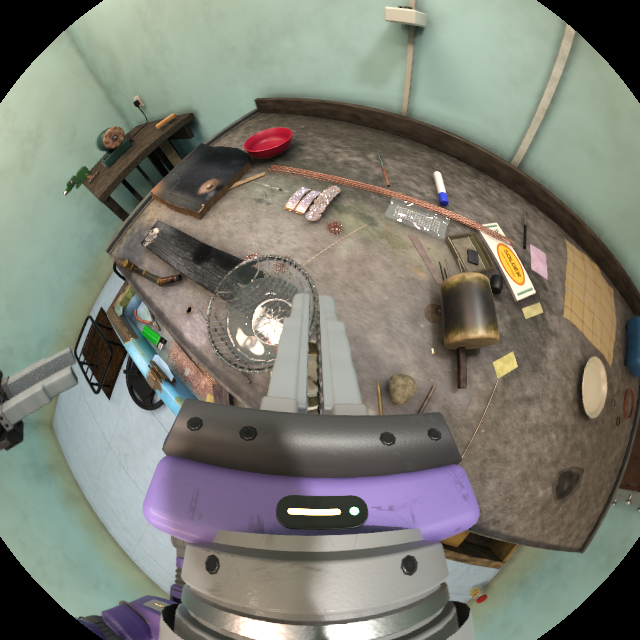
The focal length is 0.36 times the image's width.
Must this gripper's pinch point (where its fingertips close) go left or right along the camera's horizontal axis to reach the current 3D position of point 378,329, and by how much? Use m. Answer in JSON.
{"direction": "right", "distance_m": 0.070}

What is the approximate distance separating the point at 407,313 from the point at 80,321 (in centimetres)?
237.7

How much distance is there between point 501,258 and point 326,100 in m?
0.503

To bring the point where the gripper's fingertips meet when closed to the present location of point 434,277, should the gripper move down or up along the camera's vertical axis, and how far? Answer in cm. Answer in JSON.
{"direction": "up", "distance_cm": 4.2}

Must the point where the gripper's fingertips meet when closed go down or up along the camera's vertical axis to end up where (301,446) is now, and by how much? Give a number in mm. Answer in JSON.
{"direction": "down", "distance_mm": 42}

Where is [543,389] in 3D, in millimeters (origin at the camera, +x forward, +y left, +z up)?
(202, -303, -94)

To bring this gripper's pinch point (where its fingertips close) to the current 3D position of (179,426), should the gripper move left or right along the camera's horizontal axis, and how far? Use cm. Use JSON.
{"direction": "left", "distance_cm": 3.2}

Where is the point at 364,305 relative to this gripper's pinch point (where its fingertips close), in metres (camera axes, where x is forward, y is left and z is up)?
(0.098, -0.056, 0.006)

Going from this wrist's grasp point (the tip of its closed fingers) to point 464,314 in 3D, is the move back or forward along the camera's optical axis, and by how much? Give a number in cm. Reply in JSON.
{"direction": "forward", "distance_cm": 2.6}

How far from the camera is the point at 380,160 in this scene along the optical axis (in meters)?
0.338

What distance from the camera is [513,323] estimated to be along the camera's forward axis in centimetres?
23.5

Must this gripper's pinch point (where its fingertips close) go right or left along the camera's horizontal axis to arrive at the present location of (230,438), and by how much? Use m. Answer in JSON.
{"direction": "left", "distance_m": 0.018}

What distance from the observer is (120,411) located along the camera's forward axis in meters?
1.031

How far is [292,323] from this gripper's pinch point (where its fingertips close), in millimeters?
47

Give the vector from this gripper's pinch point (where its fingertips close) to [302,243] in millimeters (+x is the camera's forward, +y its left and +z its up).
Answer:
(133, 19, 92)

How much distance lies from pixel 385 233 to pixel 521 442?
13.29 inches

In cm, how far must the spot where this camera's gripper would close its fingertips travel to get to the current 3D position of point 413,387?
13.8

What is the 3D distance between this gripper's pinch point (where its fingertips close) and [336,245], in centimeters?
15.5

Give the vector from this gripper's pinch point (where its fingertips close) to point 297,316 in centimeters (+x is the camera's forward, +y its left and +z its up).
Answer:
(-3.7, 0.8, -0.9)

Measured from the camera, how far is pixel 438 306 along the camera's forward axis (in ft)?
0.829
